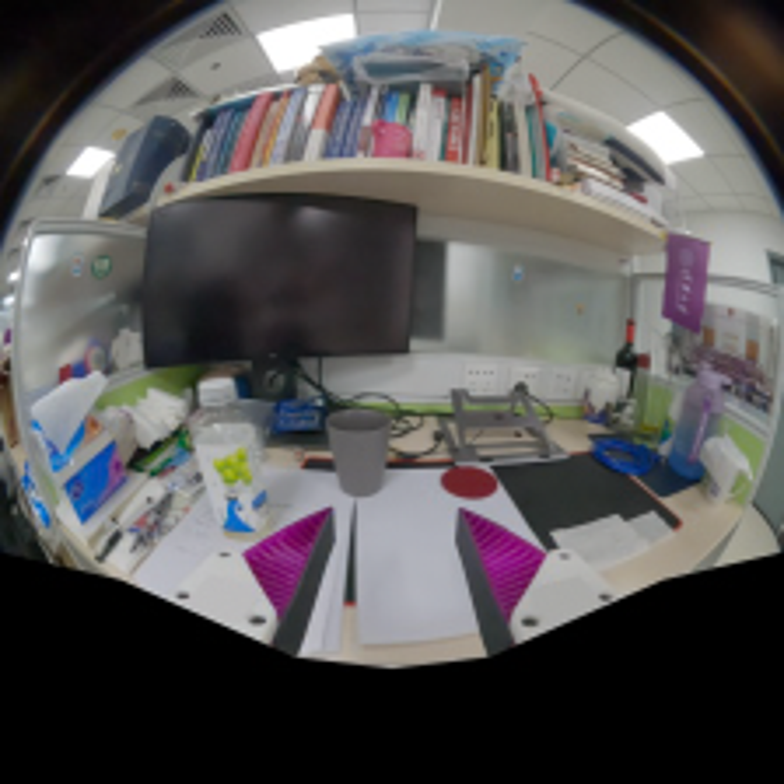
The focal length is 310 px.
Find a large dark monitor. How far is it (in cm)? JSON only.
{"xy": [239, 274], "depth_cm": 47.4}
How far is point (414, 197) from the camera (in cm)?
50.6
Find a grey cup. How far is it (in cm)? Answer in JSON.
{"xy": [358, 439], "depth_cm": 35.7}
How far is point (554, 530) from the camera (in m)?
0.314
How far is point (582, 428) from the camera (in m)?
0.650
